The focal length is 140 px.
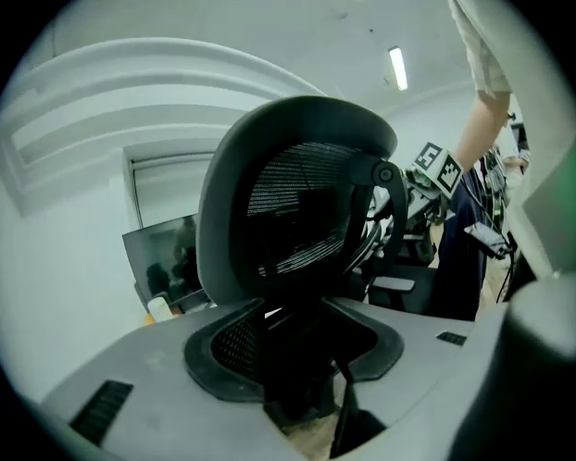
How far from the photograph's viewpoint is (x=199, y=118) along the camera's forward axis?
764mm

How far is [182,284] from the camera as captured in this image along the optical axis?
0.499 m

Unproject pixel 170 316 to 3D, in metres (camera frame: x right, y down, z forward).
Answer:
(-0.452, 0.331, 0.395)

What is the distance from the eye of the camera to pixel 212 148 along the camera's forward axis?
961 millimetres

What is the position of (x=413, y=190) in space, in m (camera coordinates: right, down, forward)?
(0.252, -0.081, 0.218)

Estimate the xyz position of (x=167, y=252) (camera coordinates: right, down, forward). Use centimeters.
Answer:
(-51.1, 9.3, 48.1)

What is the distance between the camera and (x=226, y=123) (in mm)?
930

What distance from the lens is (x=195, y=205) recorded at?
0.912 m

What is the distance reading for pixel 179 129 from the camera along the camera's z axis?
0.686m

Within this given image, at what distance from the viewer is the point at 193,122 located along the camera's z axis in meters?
0.757

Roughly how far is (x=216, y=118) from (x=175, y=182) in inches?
23.03

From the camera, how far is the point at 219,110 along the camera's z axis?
0.790 m

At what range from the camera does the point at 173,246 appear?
503 millimetres
